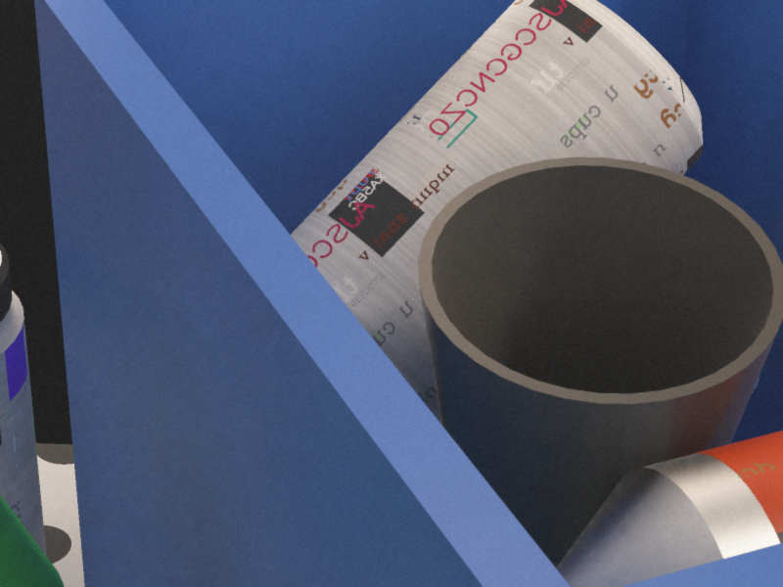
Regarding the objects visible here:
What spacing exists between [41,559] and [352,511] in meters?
0.120

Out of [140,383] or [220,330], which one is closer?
[220,330]

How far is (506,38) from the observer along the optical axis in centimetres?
62.2

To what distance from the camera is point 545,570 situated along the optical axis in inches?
17.08

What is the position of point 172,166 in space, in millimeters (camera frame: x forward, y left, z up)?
(563, 49, 28)

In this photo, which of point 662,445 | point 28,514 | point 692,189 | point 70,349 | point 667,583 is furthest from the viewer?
point 28,514

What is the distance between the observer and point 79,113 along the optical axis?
0.631 m

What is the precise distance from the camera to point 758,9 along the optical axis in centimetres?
68.1

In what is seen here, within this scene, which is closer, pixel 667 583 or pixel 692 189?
pixel 667 583

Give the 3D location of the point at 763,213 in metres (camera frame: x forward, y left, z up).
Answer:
(0.702, -0.104, 0.022)

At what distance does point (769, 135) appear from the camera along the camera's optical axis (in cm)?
68.9

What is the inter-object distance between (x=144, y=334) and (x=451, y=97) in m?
0.095

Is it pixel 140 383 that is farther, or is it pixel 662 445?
pixel 140 383

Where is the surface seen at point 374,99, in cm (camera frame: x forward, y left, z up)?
(69.1, 0.5, 5.3)

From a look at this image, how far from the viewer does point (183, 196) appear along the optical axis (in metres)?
0.557

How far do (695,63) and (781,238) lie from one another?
0.199 ft

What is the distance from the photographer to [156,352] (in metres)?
0.609

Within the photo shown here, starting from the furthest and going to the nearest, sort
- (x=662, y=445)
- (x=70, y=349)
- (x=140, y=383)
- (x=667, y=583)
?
(x=70, y=349)
(x=140, y=383)
(x=662, y=445)
(x=667, y=583)

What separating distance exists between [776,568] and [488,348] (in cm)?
16.7

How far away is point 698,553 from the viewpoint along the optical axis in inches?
19.60

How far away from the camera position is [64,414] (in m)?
1.206

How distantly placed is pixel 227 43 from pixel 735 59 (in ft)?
0.469

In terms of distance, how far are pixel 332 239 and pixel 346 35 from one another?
0.088 m
